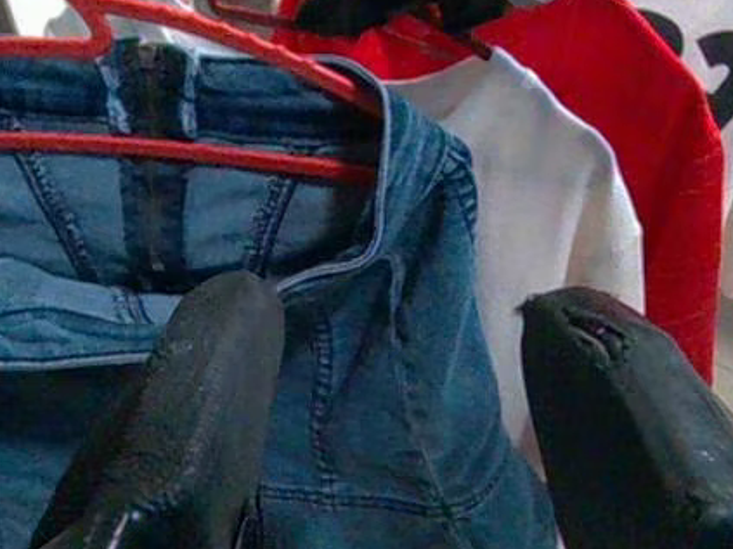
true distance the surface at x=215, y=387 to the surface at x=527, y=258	30cm
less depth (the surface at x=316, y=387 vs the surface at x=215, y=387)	the surface at x=215, y=387
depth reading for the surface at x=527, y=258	36cm
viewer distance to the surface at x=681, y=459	6cm
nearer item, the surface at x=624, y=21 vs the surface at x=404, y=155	the surface at x=404, y=155
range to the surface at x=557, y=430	9cm
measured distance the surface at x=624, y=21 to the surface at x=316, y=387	26cm
